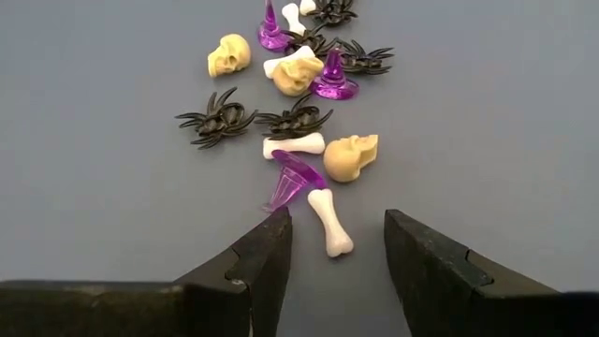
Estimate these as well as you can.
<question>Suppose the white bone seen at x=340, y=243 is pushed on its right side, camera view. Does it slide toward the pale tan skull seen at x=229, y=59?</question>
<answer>yes</answer>
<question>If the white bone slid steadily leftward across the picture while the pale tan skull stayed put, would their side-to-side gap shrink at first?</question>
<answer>yes</answer>
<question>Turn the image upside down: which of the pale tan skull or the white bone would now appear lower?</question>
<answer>the pale tan skull</answer>
